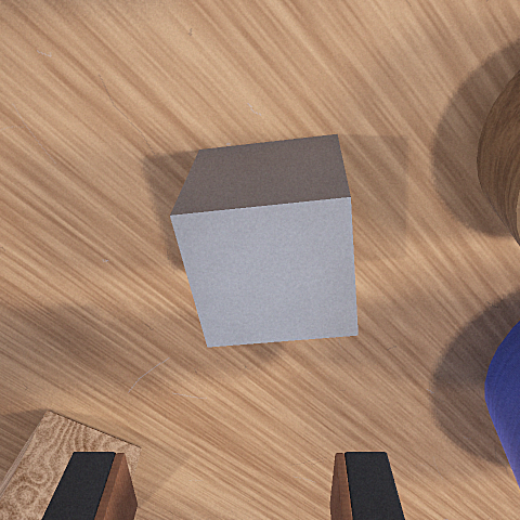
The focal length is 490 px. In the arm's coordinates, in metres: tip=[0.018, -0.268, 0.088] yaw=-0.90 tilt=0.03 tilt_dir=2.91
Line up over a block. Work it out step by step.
Block: at (269, 242)
Going straight down, the gripper lands at: (251, 316)
Error right in the picture: about 0.007 m
Error up in the picture: about 0.051 m
Picture right, in the arm's axes = (cos(yaw), sin(yaw)) = (cos(-0.90), sin(-0.90)) = (0.622, -0.783)
Picture up, in the arm's axes = (-sin(yaw), cos(yaw)) = (0.783, 0.622)
Move = error right * picture right + error up * picture up = 0.007 * (0.622, -0.783) + 0.051 * (0.783, 0.622) = (0.044, 0.026) m
Target = tip + move = (0.018, -0.268) + (0.044, 0.026) = (0.062, -0.242) m
Length of the move = sqrt(0.044^2 + 0.026^2) = 0.051 m
Lined up before moving (within 0.02 m)? 0.051 >= 0.02, so no
